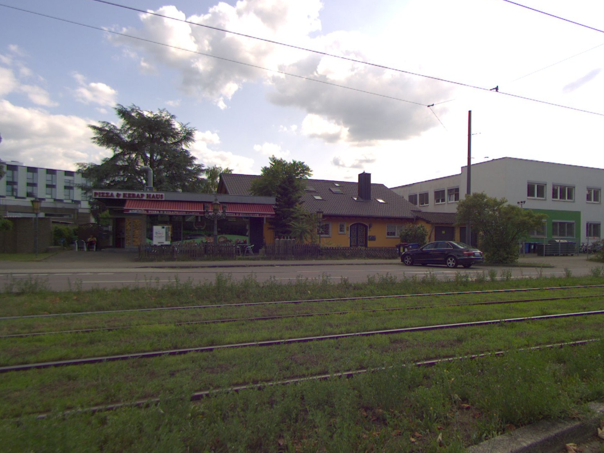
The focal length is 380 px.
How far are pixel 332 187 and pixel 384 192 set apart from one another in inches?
236

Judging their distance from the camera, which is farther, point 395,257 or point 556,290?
point 395,257

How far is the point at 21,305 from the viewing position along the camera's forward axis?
7464mm

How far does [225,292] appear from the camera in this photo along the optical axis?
899cm

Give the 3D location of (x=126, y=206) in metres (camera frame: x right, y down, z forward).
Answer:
(-10.91, -1.21, 24.77)

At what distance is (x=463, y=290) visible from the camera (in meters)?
10.0

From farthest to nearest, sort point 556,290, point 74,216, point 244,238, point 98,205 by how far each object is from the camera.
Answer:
point 74,216 → point 98,205 → point 244,238 → point 556,290

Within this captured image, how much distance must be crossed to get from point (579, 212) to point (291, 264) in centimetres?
3797

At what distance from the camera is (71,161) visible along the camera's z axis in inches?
2099

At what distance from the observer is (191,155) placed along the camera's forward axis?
5674 cm

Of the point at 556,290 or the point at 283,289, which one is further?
the point at 556,290

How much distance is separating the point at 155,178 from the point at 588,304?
48454 millimetres

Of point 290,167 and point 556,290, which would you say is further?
point 290,167

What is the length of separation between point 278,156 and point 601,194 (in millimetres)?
38107

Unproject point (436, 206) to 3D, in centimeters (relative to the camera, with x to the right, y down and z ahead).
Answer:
(1677, -244, 4682)

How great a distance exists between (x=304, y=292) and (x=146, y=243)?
1590 cm

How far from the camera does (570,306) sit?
7.97 metres

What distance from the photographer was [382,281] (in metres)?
10.7

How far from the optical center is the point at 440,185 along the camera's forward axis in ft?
152

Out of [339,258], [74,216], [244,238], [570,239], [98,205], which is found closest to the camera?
[339,258]

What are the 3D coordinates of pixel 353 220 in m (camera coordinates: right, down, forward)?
(4.78, -0.54, 35.18)

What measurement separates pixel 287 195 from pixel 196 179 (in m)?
28.6

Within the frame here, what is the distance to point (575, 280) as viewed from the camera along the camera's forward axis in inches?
483
